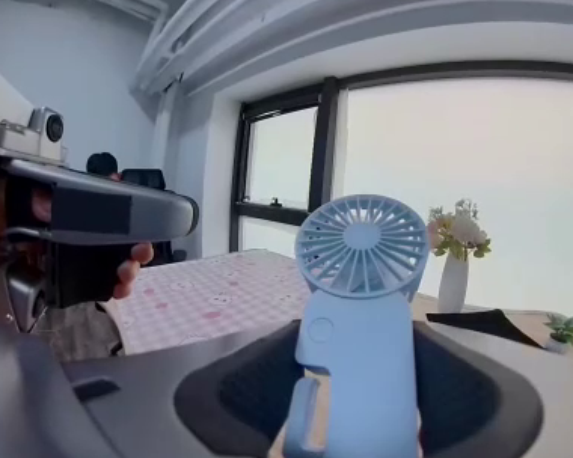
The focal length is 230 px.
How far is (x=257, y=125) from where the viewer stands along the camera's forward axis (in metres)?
1.863

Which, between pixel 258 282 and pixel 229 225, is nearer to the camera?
pixel 258 282

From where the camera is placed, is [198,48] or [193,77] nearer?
[198,48]

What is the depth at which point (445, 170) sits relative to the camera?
2.906ft

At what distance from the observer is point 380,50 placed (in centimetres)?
83.0

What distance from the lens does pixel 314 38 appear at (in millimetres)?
997

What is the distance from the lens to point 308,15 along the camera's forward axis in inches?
37.67

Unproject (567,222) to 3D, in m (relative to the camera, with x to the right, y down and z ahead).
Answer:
(1.153, -0.002, 0.487)

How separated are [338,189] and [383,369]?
4.364 ft

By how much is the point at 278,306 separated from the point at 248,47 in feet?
5.428

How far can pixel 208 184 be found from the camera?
73.19 inches

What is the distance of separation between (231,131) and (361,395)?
6.833 feet

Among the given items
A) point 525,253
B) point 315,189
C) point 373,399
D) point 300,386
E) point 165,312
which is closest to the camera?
point 373,399

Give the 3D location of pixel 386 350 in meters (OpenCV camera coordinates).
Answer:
(0.035, 0.047, 0.076)

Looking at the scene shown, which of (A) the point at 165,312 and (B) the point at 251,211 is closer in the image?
(A) the point at 165,312

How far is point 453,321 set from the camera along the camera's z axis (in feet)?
1.476

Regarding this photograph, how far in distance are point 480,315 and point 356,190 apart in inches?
37.58

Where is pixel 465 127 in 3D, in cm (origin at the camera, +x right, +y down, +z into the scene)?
(81.8, -49.0, 78.8)

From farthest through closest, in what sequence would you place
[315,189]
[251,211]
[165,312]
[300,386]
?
[251,211] > [315,189] > [165,312] > [300,386]

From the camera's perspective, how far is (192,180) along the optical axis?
1.995m

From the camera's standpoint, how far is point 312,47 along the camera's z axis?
1.007 m

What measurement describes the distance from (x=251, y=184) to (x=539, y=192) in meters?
1.956

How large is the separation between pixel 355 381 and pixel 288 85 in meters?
1.711
